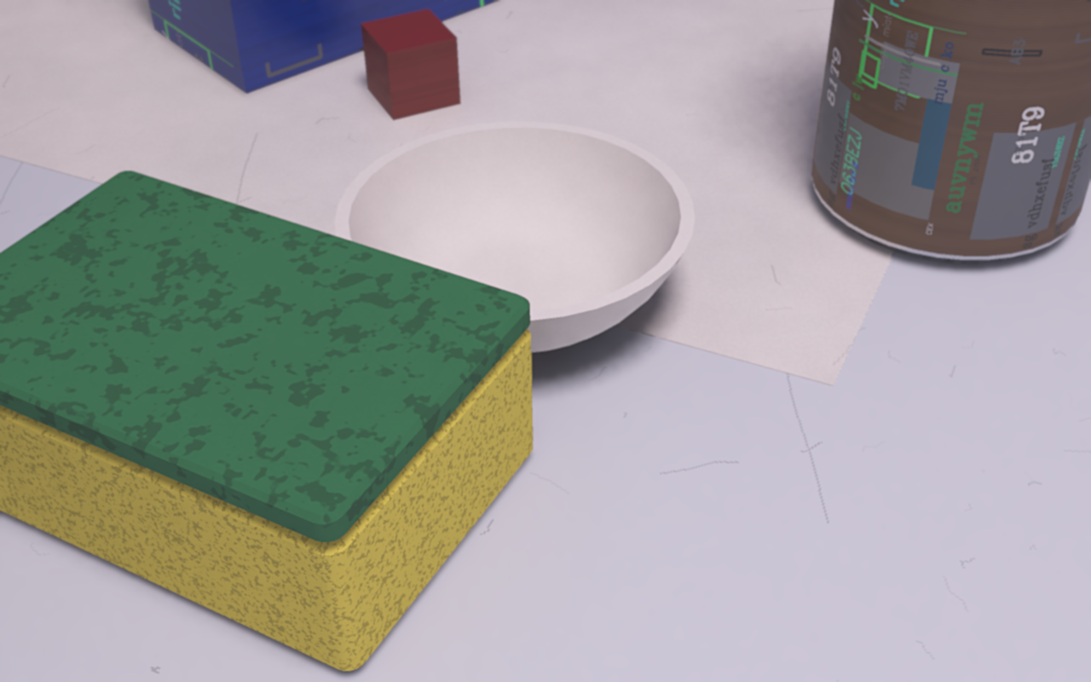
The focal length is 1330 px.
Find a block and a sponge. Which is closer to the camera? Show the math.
Block: pixel (411, 63), depth ~ 36.4 cm
Sponge: pixel (255, 408), depth ~ 22.0 cm
Compare the depths: 22.0 < 36.4
Closer: sponge
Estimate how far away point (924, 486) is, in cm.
25.9
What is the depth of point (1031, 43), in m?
0.275
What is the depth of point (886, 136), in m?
0.300
